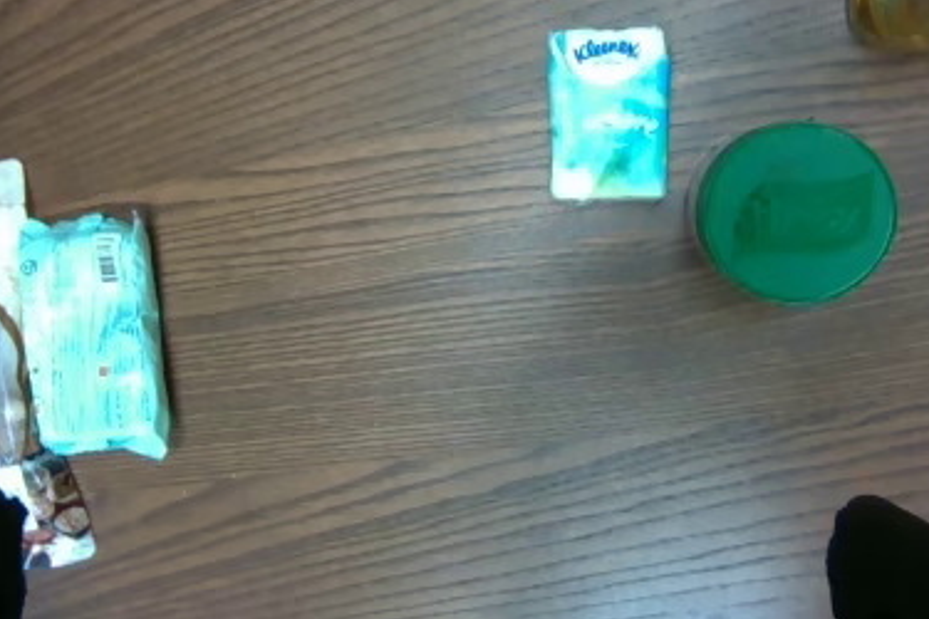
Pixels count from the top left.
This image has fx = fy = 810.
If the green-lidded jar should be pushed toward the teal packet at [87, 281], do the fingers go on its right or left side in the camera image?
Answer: Right.
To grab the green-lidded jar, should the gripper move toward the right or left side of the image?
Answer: Right.
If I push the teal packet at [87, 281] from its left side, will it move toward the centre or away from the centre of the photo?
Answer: Toward the centre.
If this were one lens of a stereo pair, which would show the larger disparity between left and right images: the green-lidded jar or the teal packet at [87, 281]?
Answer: The green-lidded jar.
